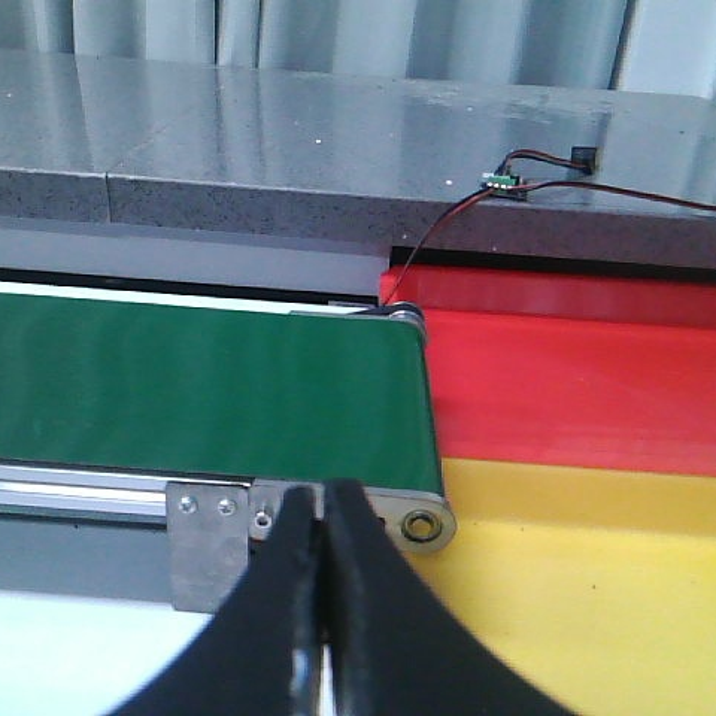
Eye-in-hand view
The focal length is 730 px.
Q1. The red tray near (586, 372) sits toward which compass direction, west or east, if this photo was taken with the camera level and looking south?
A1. west

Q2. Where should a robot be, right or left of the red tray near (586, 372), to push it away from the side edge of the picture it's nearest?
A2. right

